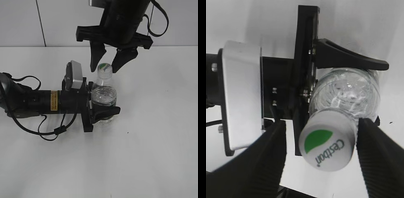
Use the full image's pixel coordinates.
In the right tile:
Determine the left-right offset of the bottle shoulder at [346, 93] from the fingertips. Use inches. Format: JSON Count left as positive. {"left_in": -0.8}
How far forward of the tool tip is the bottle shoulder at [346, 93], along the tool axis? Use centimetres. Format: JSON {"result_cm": 4.8}
